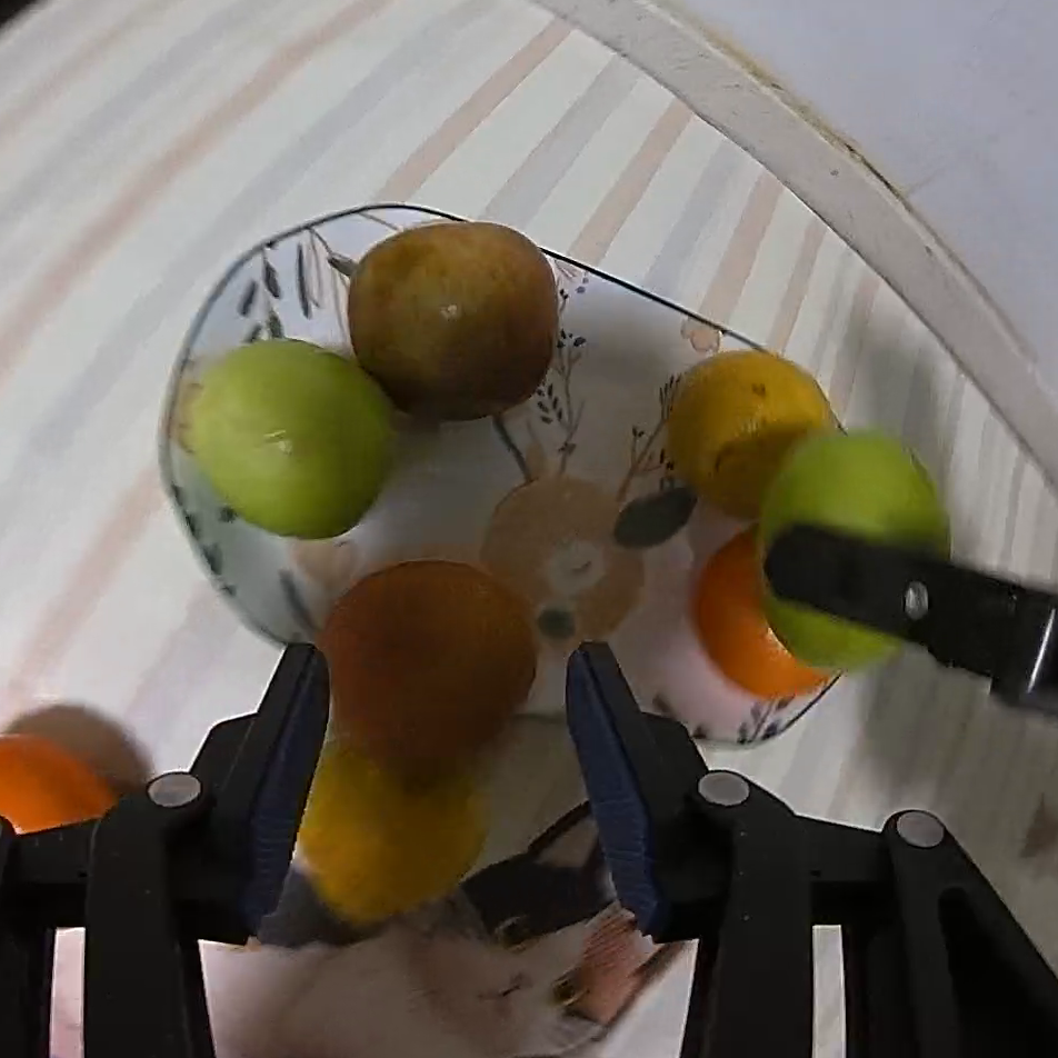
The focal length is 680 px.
The range from the camera to the green fruit at x=287, y=425 is 171mm.
The green fruit at x=287, y=425 is approximately 57mm in width.
From the viewpoint of this photo, the plate at x=559, y=495 is 244mm away.
The z-distance from the camera to the orange at x=731, y=626 is 212mm.
